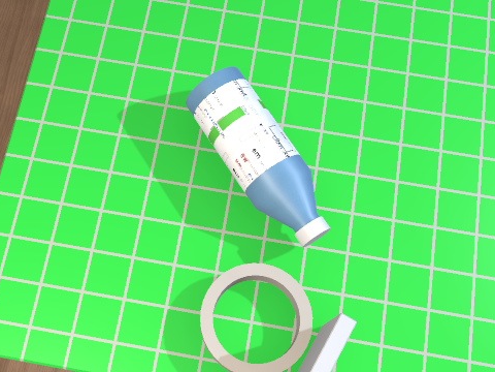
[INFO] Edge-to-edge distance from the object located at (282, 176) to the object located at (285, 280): 3 centimetres
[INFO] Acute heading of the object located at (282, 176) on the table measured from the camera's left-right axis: 57 degrees
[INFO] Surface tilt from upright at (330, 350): 89 degrees
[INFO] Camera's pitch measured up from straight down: 18 degrees
